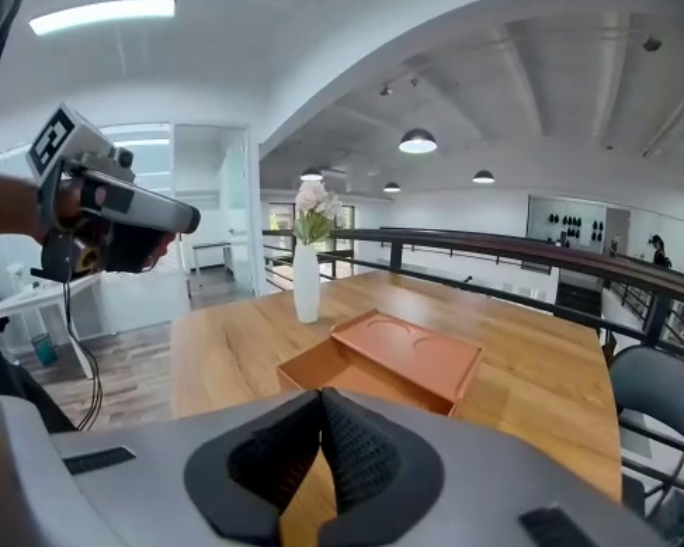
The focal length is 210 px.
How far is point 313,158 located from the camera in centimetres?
570.2

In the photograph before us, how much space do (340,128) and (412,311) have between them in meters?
5.259

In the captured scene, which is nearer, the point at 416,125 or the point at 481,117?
the point at 481,117

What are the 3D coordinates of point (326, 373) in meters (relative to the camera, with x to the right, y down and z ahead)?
(-0.027, 0.190, 0.379)

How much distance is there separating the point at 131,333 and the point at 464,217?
7.585m

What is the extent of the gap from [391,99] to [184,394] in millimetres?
4890

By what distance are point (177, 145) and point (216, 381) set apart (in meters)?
3.483

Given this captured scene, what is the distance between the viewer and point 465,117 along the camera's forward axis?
3.665 m

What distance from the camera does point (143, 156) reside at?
1815 millimetres

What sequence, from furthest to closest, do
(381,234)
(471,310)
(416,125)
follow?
1. (416,125)
2. (381,234)
3. (471,310)

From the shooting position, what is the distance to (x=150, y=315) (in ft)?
6.958

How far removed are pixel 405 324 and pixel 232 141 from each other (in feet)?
12.111

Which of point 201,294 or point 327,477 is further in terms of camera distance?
point 201,294

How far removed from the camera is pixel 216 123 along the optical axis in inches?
88.00

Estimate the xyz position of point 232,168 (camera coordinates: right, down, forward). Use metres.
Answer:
(-1.711, -1.712, 2.949)

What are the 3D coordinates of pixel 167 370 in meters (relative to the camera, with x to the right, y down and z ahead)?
(-1.487, 0.832, 1.373)

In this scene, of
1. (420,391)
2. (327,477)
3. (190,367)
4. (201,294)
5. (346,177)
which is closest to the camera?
(327,477)

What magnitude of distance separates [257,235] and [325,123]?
10.880ft

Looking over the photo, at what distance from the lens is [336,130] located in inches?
182.04

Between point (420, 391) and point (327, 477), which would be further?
point (420, 391)

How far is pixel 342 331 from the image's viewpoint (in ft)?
1.325

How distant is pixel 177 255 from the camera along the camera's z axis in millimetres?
2309

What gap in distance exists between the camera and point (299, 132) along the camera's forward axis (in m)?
4.676
